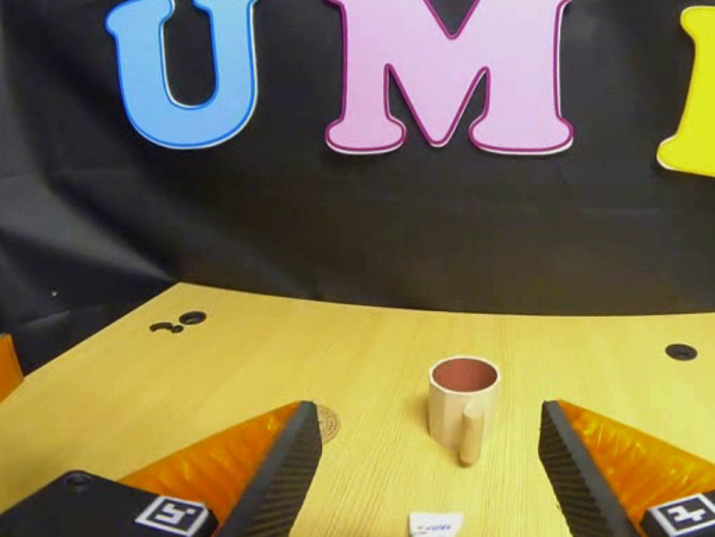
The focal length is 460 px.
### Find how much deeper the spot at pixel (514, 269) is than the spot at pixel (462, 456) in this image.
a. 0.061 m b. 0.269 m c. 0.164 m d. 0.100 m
b

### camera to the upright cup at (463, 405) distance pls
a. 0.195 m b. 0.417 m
b

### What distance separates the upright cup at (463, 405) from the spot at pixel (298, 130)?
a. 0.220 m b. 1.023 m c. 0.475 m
c

